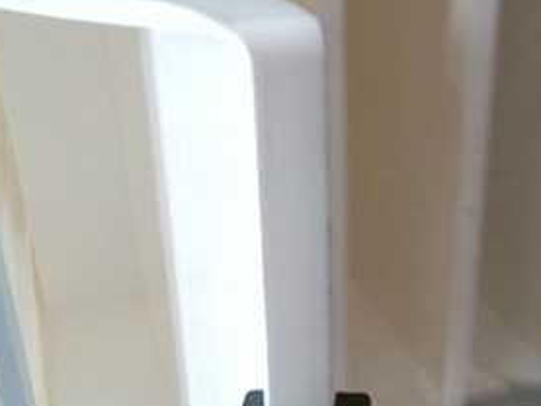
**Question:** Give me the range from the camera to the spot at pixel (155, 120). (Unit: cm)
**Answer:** Looks like 32.5 centimeters.

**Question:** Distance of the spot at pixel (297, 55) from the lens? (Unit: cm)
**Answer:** Roughly 11.2 centimeters from the viewpoint.

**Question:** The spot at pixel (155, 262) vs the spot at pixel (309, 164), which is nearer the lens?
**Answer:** The spot at pixel (309, 164), I think.

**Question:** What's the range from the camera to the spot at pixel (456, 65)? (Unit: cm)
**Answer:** Its depth is about 31.5 centimeters.

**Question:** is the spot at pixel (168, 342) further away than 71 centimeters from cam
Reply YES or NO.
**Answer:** NO

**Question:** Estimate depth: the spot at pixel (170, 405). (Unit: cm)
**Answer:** About 37.1 centimeters.

